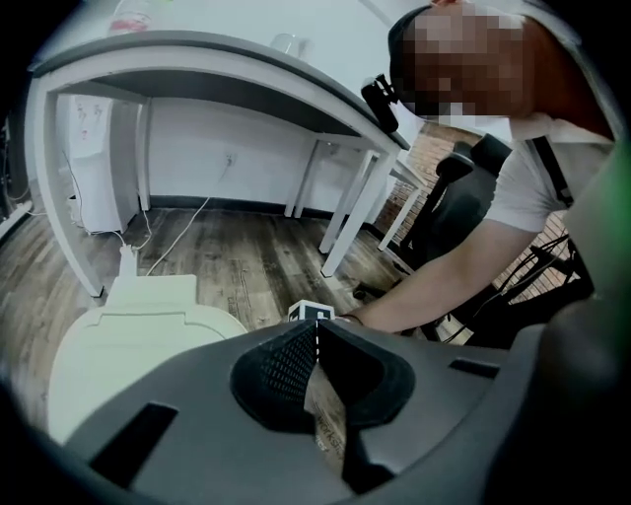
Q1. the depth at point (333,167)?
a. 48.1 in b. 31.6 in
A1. a.

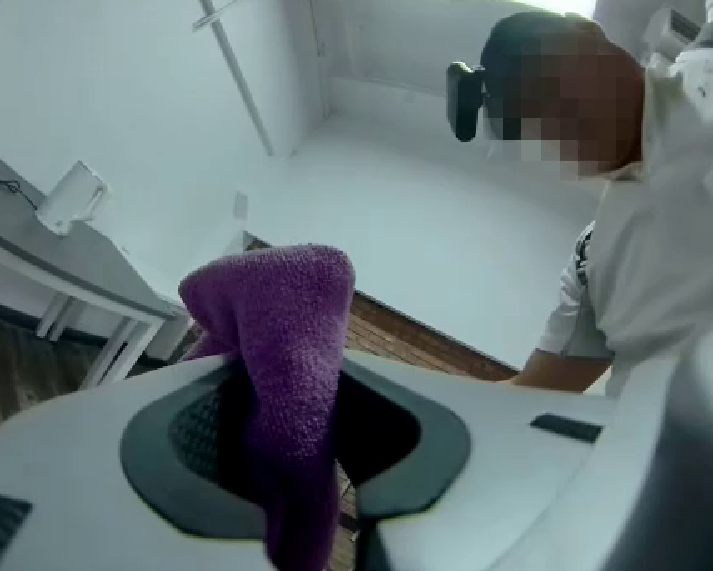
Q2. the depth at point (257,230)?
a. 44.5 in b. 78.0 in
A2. b.

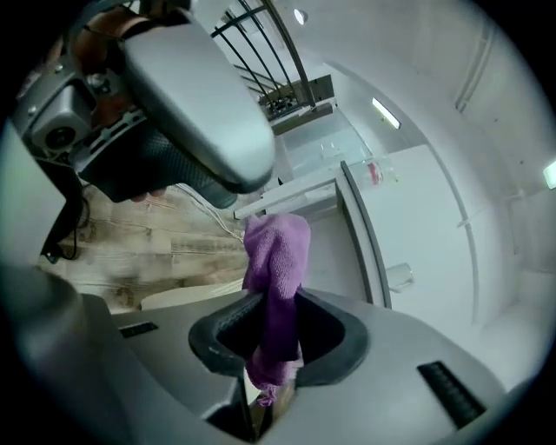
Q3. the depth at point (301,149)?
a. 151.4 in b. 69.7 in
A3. a.

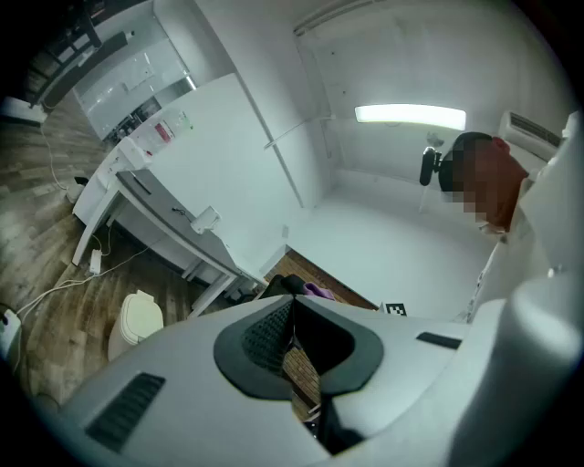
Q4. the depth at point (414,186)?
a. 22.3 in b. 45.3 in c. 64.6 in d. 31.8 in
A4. c.

